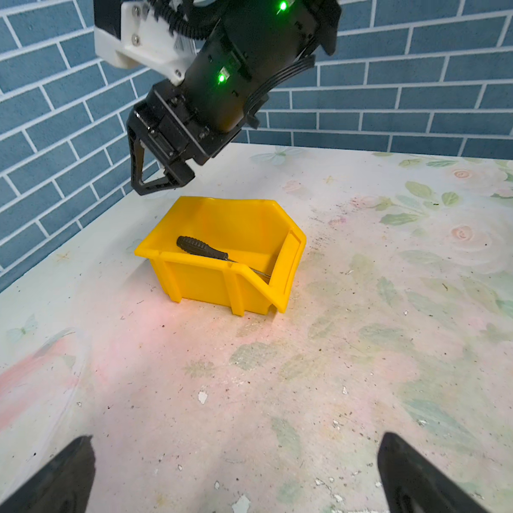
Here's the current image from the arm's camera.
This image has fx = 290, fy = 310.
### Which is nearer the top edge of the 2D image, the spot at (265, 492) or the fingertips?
the fingertips

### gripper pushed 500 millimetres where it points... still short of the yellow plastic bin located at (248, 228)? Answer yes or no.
no

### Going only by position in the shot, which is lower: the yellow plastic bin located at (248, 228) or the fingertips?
the fingertips

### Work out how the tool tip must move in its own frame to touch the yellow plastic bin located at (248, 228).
20 millimetres to the right, 40 millimetres down, 305 millimetres forward

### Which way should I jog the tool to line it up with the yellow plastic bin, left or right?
right

